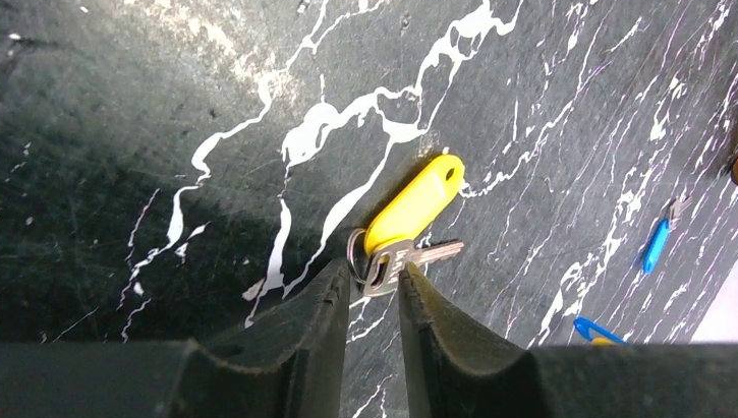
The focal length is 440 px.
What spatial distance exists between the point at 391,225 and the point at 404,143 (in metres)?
0.028

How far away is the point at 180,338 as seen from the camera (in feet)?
0.403

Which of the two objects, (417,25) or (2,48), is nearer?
(2,48)

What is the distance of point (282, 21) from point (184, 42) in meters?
0.024

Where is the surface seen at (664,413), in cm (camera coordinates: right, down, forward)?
(2.1, 1.4, 3.0)

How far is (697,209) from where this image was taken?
15.98 inches

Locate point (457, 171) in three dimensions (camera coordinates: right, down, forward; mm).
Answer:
(33, -14, 163)

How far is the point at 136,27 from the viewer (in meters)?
0.092

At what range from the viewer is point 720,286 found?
0.639 m

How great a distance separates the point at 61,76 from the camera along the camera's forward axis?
87 mm

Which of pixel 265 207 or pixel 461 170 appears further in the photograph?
pixel 461 170

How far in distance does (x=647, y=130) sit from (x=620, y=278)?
12.4cm

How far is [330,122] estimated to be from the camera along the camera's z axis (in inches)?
5.04

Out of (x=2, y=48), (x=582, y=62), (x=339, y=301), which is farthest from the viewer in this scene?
(x=582, y=62)

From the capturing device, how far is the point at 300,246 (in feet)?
0.450

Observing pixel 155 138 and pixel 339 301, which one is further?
pixel 339 301

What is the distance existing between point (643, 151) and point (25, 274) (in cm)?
31.3

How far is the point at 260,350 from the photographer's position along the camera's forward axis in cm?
7.4

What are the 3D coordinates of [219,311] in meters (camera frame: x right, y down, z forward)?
(-0.043, 0.030, 0.127)

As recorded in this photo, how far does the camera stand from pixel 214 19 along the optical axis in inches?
3.94

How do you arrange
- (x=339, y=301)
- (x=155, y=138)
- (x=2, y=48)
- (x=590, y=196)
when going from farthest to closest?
(x=590, y=196) → (x=339, y=301) → (x=155, y=138) → (x=2, y=48)

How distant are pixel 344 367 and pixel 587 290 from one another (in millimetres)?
209

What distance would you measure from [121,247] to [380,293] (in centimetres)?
9.0
